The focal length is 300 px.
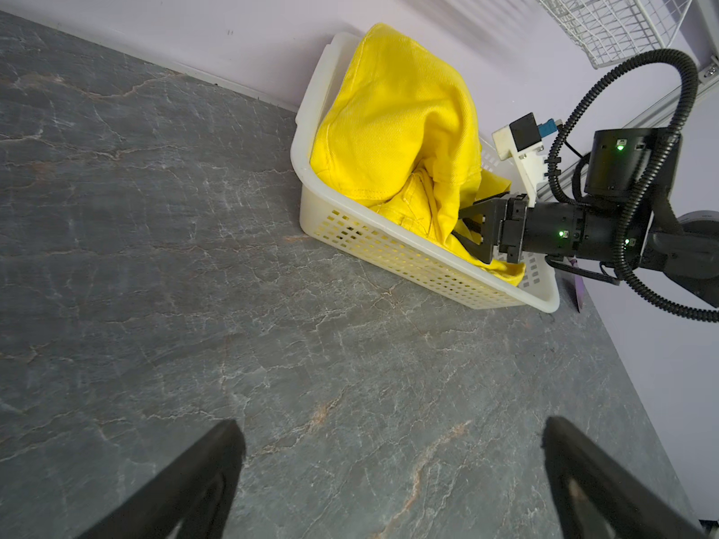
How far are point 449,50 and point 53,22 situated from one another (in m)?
0.453

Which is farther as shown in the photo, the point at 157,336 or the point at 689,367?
the point at 689,367

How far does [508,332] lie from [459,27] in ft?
1.385

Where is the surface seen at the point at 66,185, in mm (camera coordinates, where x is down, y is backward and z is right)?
(-62, -256, -228)

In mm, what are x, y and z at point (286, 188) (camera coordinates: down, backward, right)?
(-88, -359, -83)

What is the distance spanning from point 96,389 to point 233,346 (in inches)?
3.32

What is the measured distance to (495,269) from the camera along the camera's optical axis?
0.352 m

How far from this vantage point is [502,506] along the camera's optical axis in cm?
31.9

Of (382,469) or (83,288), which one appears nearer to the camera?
(83,288)

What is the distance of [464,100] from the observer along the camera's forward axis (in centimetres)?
29.9

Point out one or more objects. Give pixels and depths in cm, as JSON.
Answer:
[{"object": "trousers", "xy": [388, 126], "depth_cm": 29.9}, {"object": "white slotted plastic basket", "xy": [393, 252], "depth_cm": 31.7}]

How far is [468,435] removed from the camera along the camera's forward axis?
336mm

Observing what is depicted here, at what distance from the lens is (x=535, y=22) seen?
1.413 feet

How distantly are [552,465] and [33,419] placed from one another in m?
0.273

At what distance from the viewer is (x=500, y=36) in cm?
43.7

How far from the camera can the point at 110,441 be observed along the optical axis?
0.206m

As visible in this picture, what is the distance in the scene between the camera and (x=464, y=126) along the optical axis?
30.3cm

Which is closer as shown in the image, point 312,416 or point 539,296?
point 312,416
